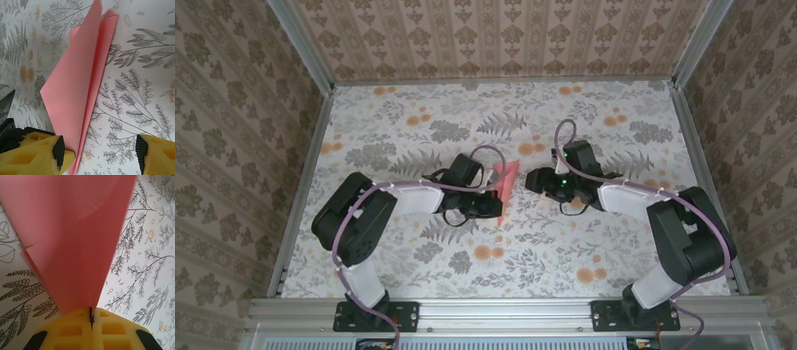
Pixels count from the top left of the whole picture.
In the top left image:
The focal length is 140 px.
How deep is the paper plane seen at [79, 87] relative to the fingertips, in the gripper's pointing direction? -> Approximately 64 mm.
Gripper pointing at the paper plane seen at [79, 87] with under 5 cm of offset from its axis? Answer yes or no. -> yes
